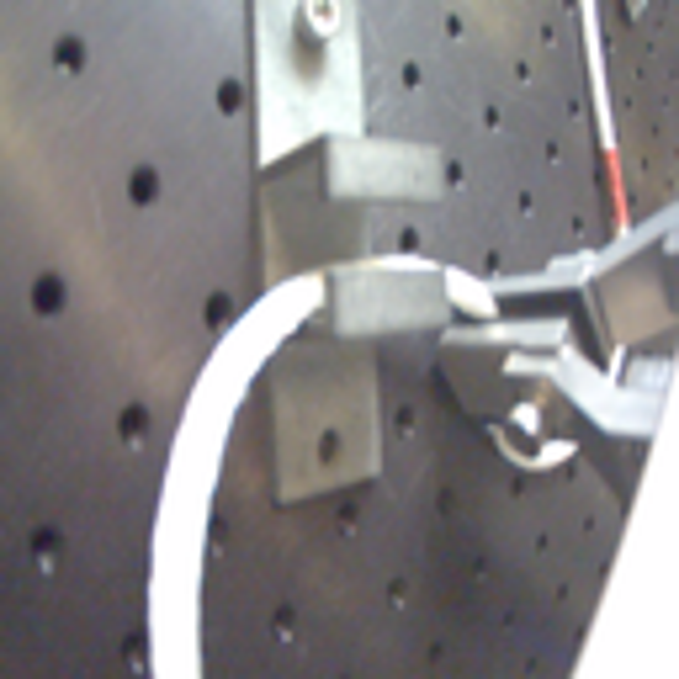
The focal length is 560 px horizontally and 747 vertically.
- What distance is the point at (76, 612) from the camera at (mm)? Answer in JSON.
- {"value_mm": 94}
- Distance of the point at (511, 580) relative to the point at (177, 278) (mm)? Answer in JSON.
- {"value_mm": 131}
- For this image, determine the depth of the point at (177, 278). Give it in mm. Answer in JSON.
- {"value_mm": 107}
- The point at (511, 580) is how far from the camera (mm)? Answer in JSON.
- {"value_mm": 174}
